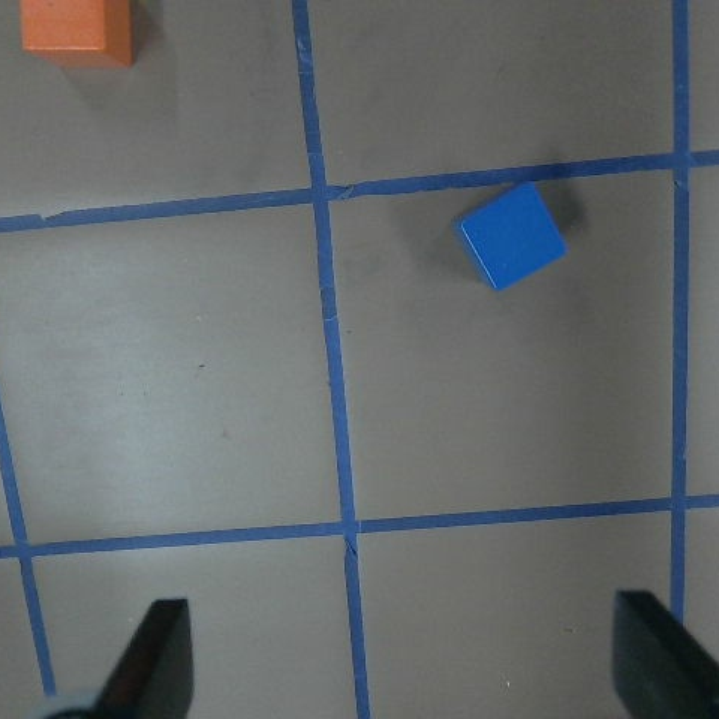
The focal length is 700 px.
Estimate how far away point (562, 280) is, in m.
0.473
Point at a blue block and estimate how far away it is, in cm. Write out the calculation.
Pixel: (511, 235)
Endpoints: (474, 258), (549, 215)
Size in the image = √((549 - 474)² + (258 - 215)²) = 86 px
Actual size ≈ 5.1 cm
Distance from the camera = focal length · actual size / size in the image = 700 · 5.1 / 86 = 41.5 cm
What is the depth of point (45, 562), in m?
0.526
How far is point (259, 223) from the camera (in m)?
0.471
